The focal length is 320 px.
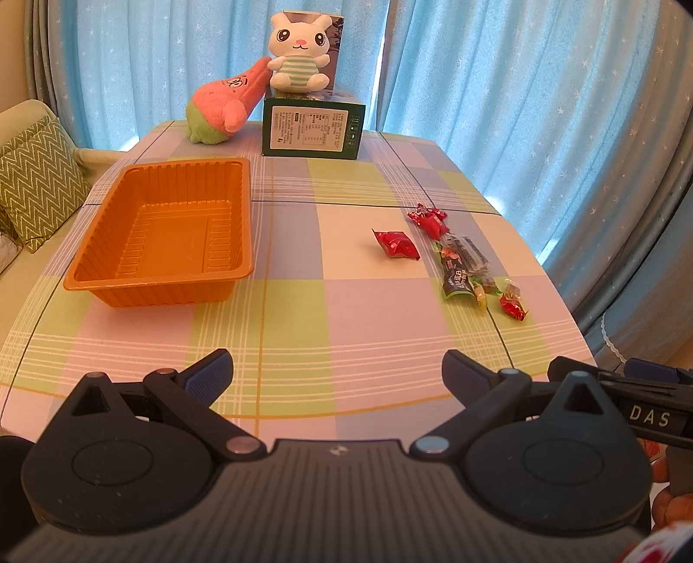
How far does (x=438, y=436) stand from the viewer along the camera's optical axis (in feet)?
0.203

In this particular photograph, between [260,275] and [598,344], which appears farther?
[598,344]

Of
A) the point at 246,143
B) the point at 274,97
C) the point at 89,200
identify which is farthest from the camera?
the point at 246,143

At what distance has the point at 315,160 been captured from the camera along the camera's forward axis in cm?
64.9

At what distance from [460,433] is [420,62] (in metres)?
1.011

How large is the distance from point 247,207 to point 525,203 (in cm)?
99.2

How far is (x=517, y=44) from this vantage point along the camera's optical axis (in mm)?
639

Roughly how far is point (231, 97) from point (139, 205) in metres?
0.326

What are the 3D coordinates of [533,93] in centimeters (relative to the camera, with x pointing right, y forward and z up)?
(59.9, 75.0, 55.5)

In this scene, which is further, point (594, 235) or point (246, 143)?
point (594, 235)

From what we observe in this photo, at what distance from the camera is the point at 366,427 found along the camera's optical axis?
0.276 meters

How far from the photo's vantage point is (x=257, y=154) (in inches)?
25.13

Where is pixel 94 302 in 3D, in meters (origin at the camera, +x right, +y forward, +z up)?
(-0.300, 0.315, -0.034)

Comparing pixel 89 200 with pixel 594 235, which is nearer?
pixel 89 200

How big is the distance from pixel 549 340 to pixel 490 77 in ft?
2.591

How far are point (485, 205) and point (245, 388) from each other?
0.586 meters

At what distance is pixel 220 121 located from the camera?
598mm

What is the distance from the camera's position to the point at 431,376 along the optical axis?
1.067ft

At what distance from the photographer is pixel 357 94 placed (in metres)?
0.810

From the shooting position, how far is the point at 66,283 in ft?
0.820

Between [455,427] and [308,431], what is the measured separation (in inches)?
9.19

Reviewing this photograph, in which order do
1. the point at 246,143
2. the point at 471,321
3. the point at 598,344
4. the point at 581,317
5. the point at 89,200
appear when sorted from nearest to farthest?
the point at 471,321
the point at 89,200
the point at 246,143
the point at 598,344
the point at 581,317

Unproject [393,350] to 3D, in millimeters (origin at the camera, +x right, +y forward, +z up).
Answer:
(59, 345, -83)
